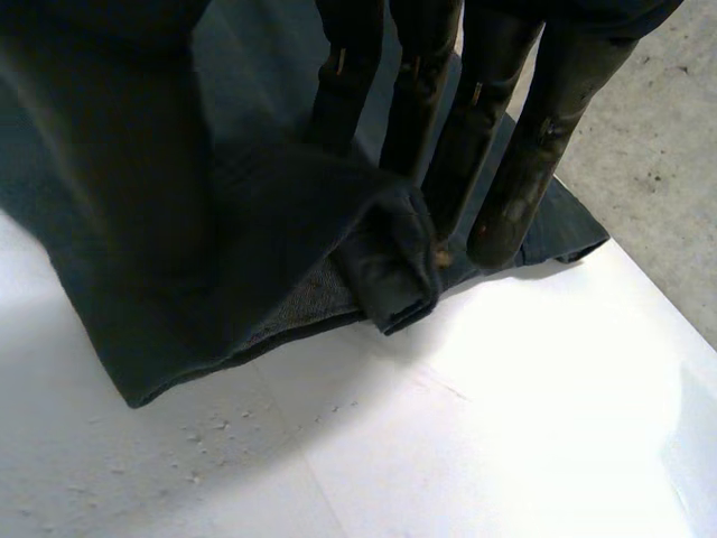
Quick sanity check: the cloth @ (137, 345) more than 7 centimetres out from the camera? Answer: Yes
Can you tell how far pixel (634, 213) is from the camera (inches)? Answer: 20.5 inches
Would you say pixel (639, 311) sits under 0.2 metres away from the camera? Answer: No
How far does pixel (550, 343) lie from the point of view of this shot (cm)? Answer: 23.0 centimetres
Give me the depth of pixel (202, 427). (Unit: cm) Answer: 10.0 centimetres
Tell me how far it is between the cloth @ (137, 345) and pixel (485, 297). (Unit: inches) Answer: 6.7 inches
